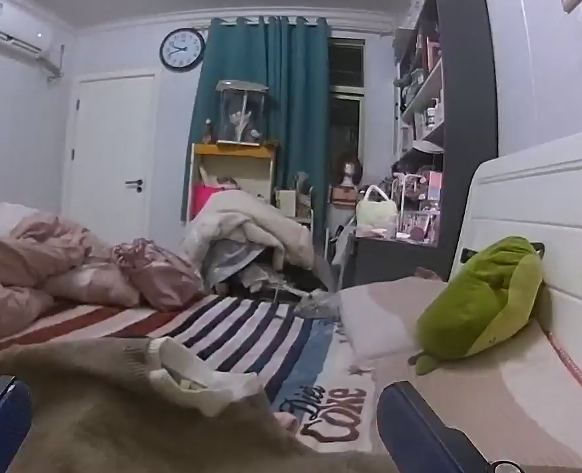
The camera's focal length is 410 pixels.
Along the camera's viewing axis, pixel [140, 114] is 3.399 m out.
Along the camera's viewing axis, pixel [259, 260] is 2.184 m out.
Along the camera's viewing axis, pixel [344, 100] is 3.309 m out.
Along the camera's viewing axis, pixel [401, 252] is 1.663 m out.
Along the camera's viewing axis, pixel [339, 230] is 3.245 m out.
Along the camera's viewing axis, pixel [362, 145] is 3.287 m out.
